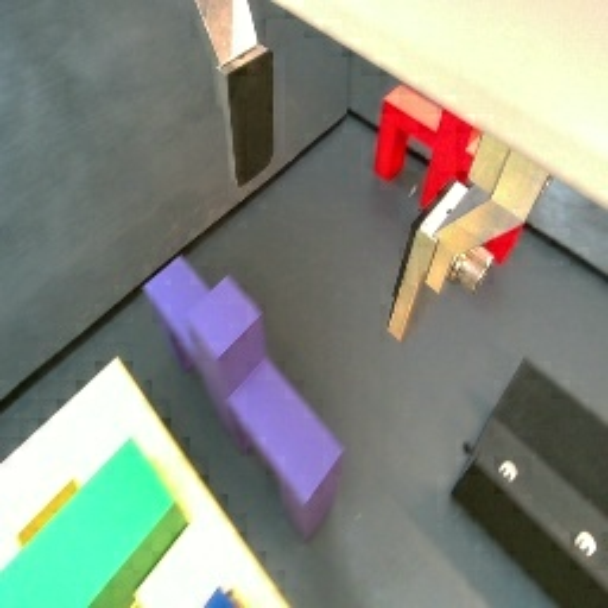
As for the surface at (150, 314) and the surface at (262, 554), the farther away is the surface at (150, 314).
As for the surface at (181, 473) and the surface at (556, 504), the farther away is the surface at (556, 504).
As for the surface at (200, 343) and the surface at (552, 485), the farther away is the surface at (552, 485).
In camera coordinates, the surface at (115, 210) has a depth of 32 cm.
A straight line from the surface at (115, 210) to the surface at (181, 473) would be 20 cm long.
